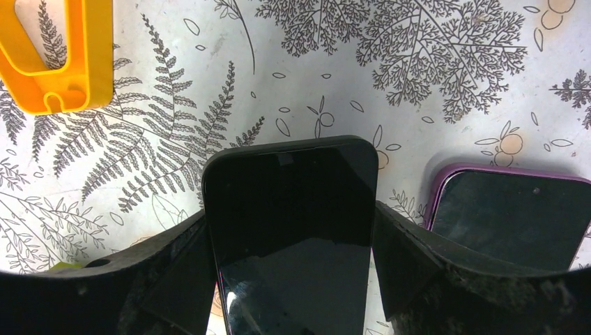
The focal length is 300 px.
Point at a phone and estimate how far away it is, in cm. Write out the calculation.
Location: (290, 181)
Endpoints: (210, 235), (371, 235)
Size in the image = 371 - 210 = 161 px
True size: about 7.0 cm
Depth = focal length * true size / size in the image = 300 * 7.0 / 161 = 13.0 cm
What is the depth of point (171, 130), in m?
0.15
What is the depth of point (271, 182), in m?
0.12
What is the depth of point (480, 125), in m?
0.14
